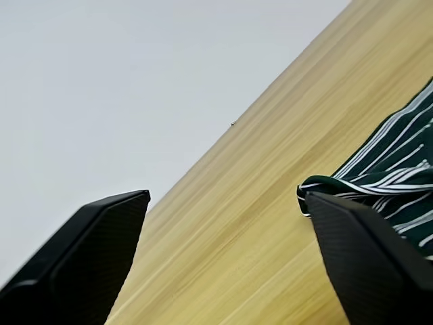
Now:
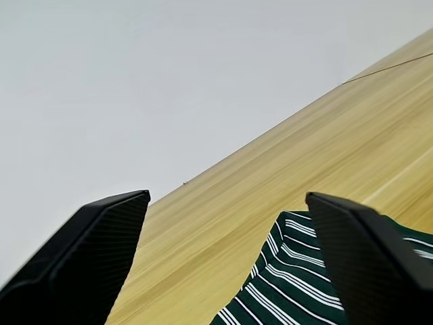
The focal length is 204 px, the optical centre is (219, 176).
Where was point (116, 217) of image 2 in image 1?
on the gripper
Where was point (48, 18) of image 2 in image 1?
out of view
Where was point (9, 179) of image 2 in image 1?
[83, 153]
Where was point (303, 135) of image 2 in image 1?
[393, 9]
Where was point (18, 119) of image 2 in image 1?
[72, 91]
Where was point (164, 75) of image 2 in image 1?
out of view
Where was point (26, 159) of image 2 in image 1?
[91, 130]
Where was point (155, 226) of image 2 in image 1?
[231, 162]
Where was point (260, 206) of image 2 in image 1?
[372, 95]
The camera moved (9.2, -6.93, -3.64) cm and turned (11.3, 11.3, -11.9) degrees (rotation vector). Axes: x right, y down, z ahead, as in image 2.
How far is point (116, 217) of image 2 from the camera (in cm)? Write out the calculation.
Same point in image 1: it moves with the camera, so can't triangulate
Depth by eye ≈ 7.1 cm
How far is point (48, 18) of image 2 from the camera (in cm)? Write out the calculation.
Same point in image 1: out of view, so can't triangulate
Depth by eye ≈ 61.1 cm
